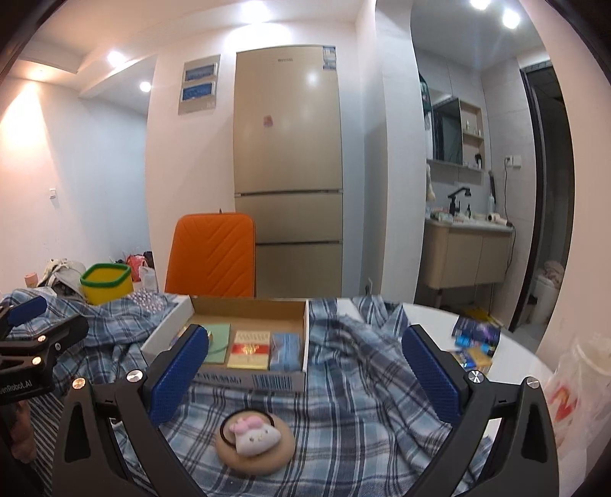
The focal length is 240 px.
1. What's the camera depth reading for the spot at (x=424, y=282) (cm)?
135.6 cm.
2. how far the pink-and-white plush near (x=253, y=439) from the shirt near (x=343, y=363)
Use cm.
18.7 cm.
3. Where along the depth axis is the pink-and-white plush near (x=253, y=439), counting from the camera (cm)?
16.0 cm.
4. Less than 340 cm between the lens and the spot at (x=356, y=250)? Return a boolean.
True
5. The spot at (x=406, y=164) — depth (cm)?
108.9 cm.
